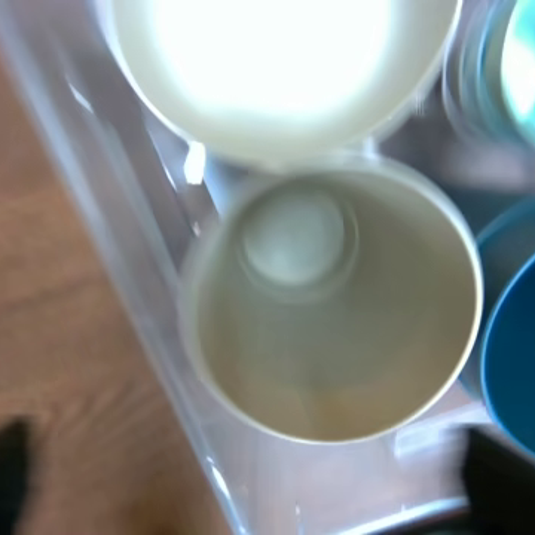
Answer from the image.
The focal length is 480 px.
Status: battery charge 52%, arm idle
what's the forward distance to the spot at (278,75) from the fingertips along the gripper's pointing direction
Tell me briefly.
Approx. 23.8 cm.
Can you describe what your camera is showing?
I see a blurry close-up of pale and blue round, open containers in a clear plastic tray or bin on a brown wooden surface.
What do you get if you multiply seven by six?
Forty-two.
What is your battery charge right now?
My battery charge is at 52%.
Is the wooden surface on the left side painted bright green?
No, it's brown.
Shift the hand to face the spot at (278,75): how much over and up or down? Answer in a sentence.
Adjust 1.7 cm right and 5.0 cm up.
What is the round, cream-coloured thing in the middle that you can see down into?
It looks like an empty cup, seen from above.
